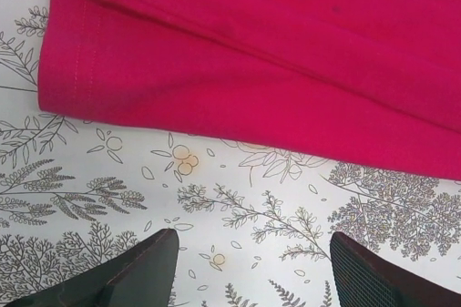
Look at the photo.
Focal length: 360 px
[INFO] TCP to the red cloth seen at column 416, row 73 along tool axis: 130 millimetres
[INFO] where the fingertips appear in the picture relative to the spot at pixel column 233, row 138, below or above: below
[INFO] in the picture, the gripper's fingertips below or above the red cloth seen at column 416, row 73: below
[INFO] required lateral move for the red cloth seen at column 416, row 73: right
